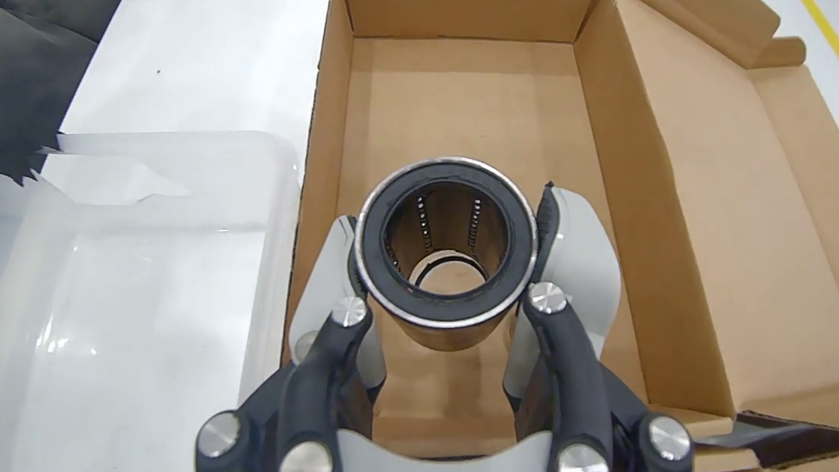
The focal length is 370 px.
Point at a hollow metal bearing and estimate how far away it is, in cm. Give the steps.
Location: (448, 169)
Opposite edges: (385, 308), (512, 182)
Span in the image = √((512 − 385)² + (308 − 182)²) = 179 px
Real span ≈ 5.2 cm
Depth = focal length × real span / span in the image = 370 × 5.2 / 179 = 10.7 cm
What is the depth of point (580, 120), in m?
0.310
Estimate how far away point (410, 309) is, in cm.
10.0
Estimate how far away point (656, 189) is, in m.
0.231
